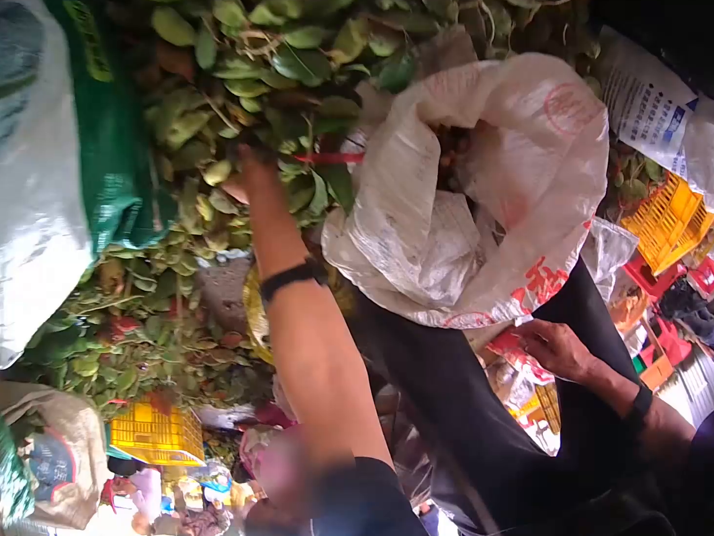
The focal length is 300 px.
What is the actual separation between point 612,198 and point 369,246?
26.76 inches

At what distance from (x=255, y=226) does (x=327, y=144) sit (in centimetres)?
17.9

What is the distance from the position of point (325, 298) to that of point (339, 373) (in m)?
0.07

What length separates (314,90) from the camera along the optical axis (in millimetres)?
330

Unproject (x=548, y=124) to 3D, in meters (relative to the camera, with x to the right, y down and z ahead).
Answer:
(0.227, -0.176, 0.278)

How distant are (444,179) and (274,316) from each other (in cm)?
34.2

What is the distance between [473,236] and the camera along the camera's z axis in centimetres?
37.5

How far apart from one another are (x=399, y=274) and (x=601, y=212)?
25.90 inches

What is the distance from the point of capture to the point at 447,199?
1.236 feet

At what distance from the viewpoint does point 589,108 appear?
0.735ft

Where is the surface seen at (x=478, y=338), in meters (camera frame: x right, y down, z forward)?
(0.562, 0.324, 1.286)

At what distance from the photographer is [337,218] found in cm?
43.3

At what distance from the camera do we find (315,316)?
0.26m

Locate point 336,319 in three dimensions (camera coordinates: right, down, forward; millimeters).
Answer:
(-19, 47, 276)

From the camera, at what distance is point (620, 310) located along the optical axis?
1.67 meters

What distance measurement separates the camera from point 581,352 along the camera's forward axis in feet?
1.00

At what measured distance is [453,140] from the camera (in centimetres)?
40.4
